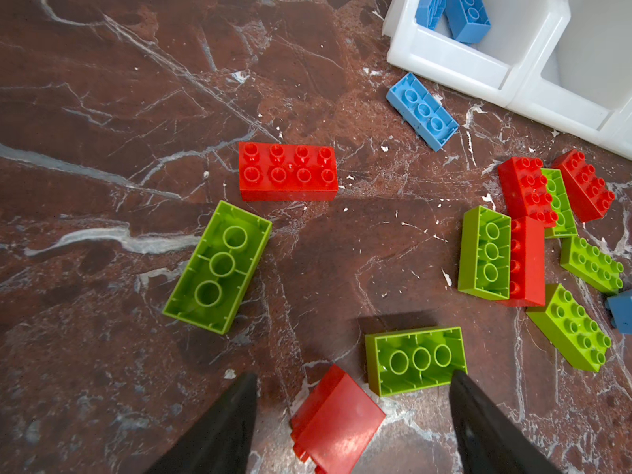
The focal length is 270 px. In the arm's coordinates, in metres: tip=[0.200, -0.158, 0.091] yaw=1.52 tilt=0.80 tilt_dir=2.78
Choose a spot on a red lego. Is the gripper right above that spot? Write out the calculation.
Red lego: pixel (336, 420)
Going straight down, the gripper lands at: (309, 358)
Error right in the picture ≈ 0.010 m
Error up in the picture ≈ -0.026 m
Picture right, in the arm's axes = (cos(yaw), sin(yaw)) = (cos(1.52), sin(1.52)) = (0.051, 0.999)
Picture up, in the arm's axes = (-sin(yaw), cos(yaw)) = (-0.999, 0.051)
Move = error right · picture right + error up · picture up = 0.010 · (0.051, 0.999) + (-0.026) · (-0.999, 0.051) = (0.026, 0.009) m
Goal = tip + move = (0.200, -0.158) + (0.026, 0.009) = (0.226, -0.149) m
Distance to move = √(0.026² + 0.009²) = 0.028 m
Lined up (within 0.02 m)? 0.028 ≥ 0.02, so no
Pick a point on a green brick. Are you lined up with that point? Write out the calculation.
Green brick: pixel (205, 300)
Going straight down, the gripper lands at: (309, 358)
Error right in the picture ≈ -0.062 m
Error up in the picture ≈ 0.032 m
Picture right, in the arm's axes = (cos(yaw), sin(yaw)) = (cos(1.52), sin(1.52)) = (0.051, 0.999)
Picture up, in the arm's axes = (-sin(yaw), cos(yaw)) = (-0.999, 0.051)
Move = error right · picture right + error up · picture up = -0.062 · (0.051, 0.999) + 0.032 · (-0.999, 0.051) = (-0.035, -0.060) m
Goal = tip + move = (0.200, -0.158) + (-0.035, -0.060) = (0.165, -0.218) m
Distance to move = √((-0.035)² + (-0.060)²) = 0.069 m
Lined up (within 0.02 m)? 0.069 ≥ 0.02, so no
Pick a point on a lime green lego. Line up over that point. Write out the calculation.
Lime green lego: pixel (563, 321)
Going straight down, the gripper lands at: (309, 358)
Error right in the picture ≈ 0.202 m
Error up in the picture ≈ 0.020 m
Picture right, in the arm's axes = (cos(yaw), sin(yaw)) = (cos(1.52), sin(1.52)) = (0.051, 0.999)
Picture up, in the arm's axes = (-sin(yaw), cos(yaw)) = (-0.999, 0.051)
Move = error right · picture right + error up · picture up = 0.202 · (0.051, 0.999) + 0.020 · (-0.999, 0.051) = (-0.010, 0.203) m
Goal = tip + move = (0.200, -0.158) + (-0.010, 0.203) = (0.190, 0.045) m
Distance to move = √((-0.010)² + 0.203²) = 0.203 m
Already lined up (within 0.02 m)? 0.203 ≥ 0.02, so no
